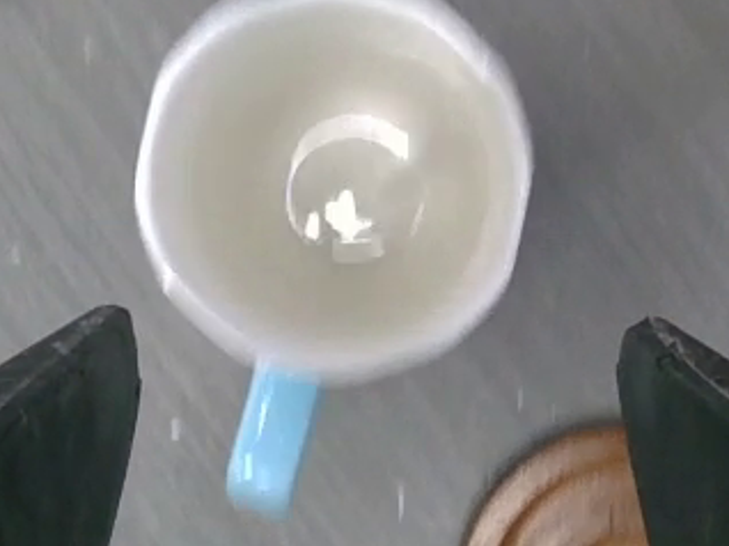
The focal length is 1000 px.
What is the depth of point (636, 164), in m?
0.324
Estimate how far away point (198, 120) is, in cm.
21.0
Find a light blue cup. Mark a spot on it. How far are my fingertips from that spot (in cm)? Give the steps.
Where the fingertips would meet: at (376, 335), depth ≈ 14.9 cm
Light blue cup: at (331, 196), depth ≈ 21.7 cm
Ahead = object depth − fingertip depth = 21.7 − 14.9 = 6.8 cm
Right of the fingertips ≈ -1.1 cm
Down from the fingertips ≈ -2.2 cm
Distance = √(ahead² + right² + down²) = √(6.8² + (-1.1)² + (-2.2)²) = 7.2 cm
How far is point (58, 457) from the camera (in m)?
0.115
